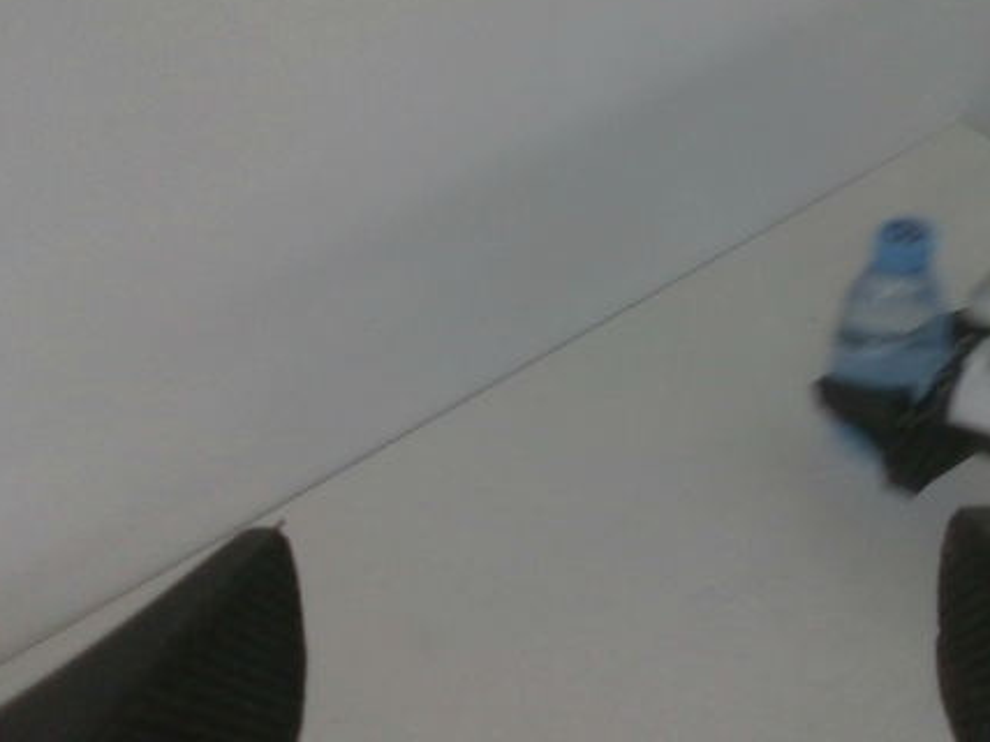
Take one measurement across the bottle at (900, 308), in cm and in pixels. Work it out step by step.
True size ≈ 10.0 cm
Edge pixels: (883, 386), (920, 219)
Size in the image = √((920 − 883)² + (386 − 219)²) = 171 px
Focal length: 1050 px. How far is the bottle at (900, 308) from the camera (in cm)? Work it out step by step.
Depth = focal length × true size / size in the image = 1050 × 10.0 / 171 = 61.4 cm
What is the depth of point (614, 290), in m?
0.77
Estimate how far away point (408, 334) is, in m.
0.67
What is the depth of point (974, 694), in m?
0.11
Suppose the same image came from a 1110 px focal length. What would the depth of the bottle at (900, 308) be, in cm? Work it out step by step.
Depth = focal length × true size / size in the image = 1110 × 10.0 / 171 = 64.9 cm
